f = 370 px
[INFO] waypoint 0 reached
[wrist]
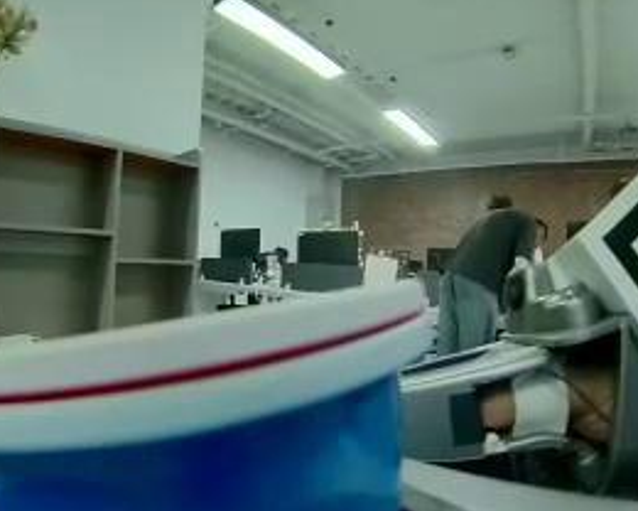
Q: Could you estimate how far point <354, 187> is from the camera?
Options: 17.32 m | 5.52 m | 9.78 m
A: 5.52 m
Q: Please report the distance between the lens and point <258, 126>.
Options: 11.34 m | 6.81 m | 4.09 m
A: 4.09 m
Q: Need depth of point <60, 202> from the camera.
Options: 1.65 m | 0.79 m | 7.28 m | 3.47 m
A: 0.79 m
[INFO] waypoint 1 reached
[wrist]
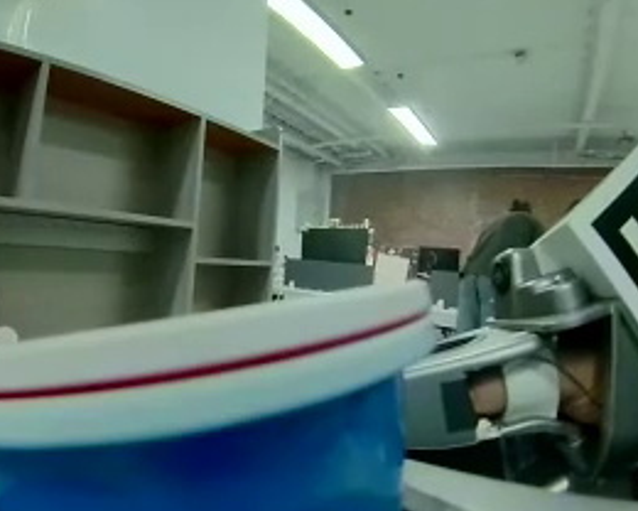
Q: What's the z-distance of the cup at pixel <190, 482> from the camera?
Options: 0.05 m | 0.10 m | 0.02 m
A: 0.05 m
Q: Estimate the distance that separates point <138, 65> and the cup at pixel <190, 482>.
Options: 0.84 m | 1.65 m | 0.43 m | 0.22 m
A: 0.84 m
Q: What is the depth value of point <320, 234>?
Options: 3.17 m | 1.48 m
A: 3.17 m
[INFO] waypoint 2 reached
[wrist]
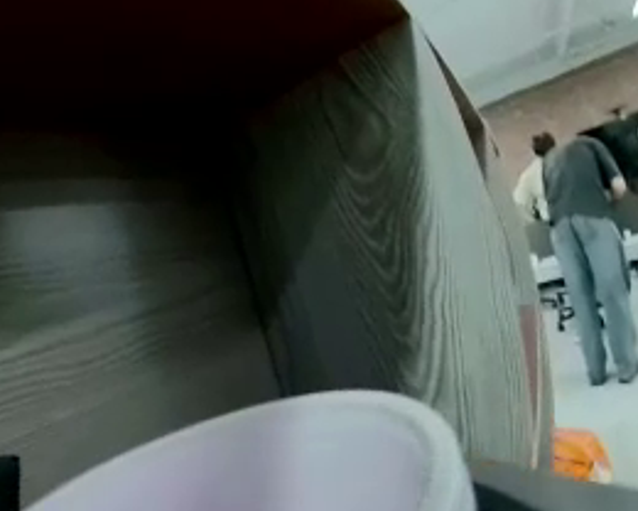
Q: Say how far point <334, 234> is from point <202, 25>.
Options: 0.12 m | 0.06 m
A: 0.12 m
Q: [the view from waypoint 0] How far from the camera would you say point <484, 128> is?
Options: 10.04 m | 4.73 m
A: 4.73 m
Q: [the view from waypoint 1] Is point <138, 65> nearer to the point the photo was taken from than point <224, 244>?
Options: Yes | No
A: Yes
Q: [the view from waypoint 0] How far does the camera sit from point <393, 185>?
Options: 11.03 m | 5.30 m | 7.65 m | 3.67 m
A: 5.30 m
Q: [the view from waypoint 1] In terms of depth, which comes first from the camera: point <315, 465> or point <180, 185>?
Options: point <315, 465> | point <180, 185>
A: point <315, 465>
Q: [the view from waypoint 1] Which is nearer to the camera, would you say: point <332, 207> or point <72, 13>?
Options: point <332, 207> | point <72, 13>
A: point <72, 13>
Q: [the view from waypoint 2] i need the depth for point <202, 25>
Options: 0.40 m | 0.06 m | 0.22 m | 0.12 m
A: 0.12 m
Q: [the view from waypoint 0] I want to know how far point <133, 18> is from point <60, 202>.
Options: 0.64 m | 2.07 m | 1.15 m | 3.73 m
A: 0.64 m
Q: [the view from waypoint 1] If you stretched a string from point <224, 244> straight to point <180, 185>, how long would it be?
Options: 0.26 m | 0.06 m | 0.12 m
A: 0.26 m
